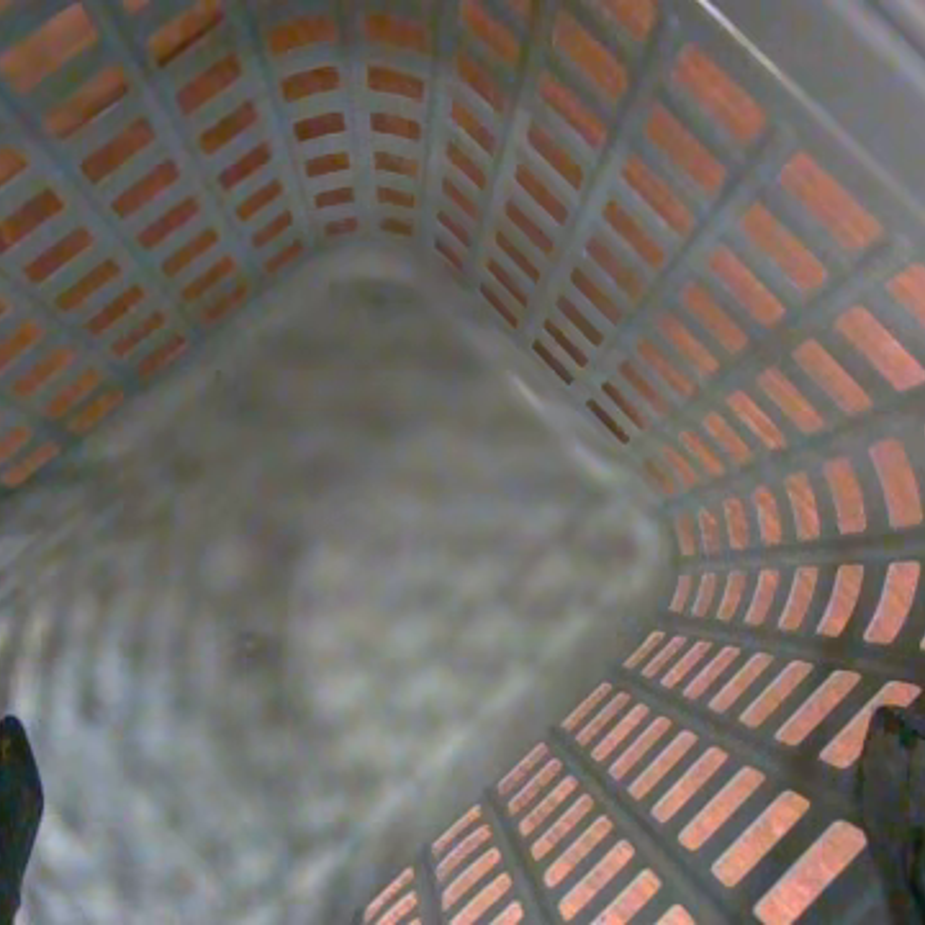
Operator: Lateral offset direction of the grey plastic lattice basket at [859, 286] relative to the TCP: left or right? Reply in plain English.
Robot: Compared with the jaws, the grey plastic lattice basket at [859, 286] is off to the right.
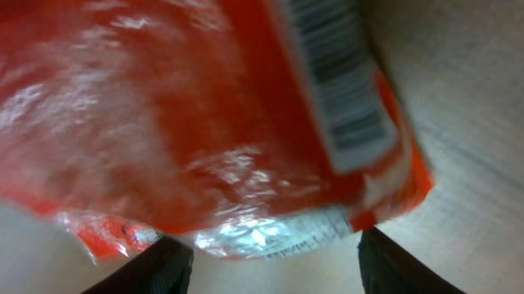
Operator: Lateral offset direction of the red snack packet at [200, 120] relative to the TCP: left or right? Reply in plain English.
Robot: Compared with the jaws, the red snack packet at [200, 120] is off to the left.
